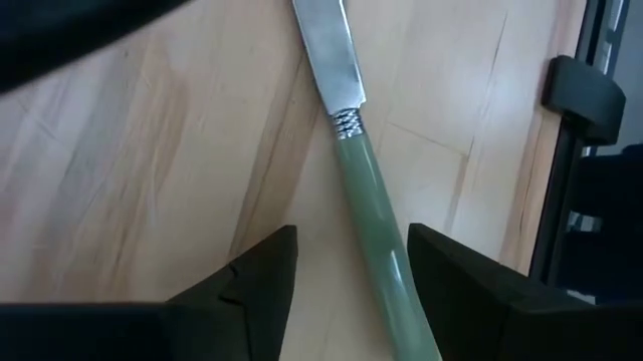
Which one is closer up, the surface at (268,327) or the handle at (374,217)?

The surface at (268,327)

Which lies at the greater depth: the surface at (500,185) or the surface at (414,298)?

The surface at (500,185)

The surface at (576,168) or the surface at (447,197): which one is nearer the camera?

The surface at (447,197)

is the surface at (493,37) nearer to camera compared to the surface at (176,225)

No

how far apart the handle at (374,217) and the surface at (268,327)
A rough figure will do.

About 57 mm

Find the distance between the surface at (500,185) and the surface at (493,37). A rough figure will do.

About 69 mm

